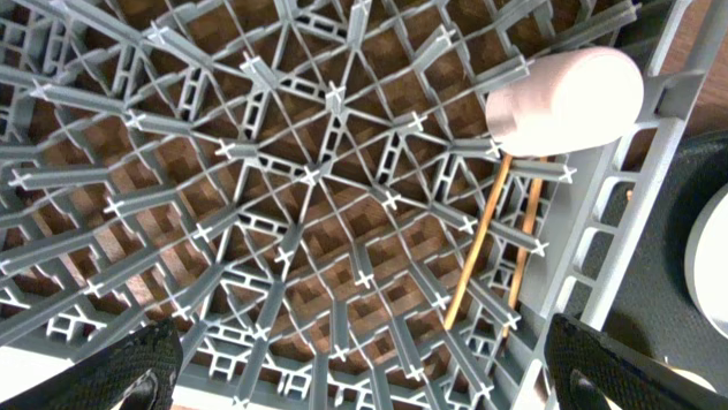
depth to pixel (558, 135): 0.230 meters
depth to pixel (499, 43): 0.316 meters
depth to pixel (381, 228): 0.330 meters
depth to pixel (359, 127): 0.309 meters
depth to pixel (432, 361): 0.348 meters
depth to pixel (50, 206): 0.299 meters
pixel (298, 144) depth from viewpoint: 0.306 meters
Distance (pixel (499, 43), pixel (50, 206)): 0.394 meters
